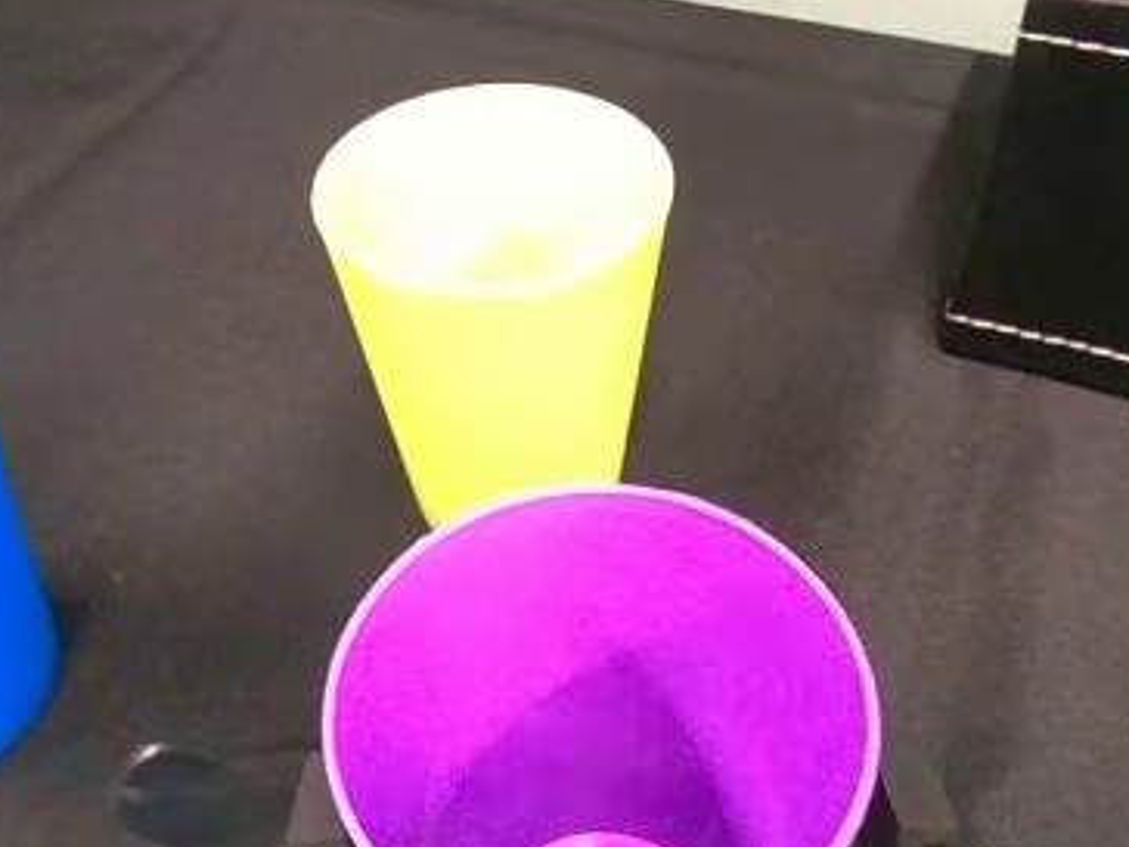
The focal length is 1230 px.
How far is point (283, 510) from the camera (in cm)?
27.1
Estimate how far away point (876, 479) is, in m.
0.270
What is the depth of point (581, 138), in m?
0.235
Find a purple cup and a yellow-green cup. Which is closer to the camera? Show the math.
Purple cup: pixel (603, 718), depth ≈ 18.7 cm
Yellow-green cup: pixel (494, 215), depth ≈ 24.9 cm
Depths: 18.7 < 24.9
Answer: purple cup
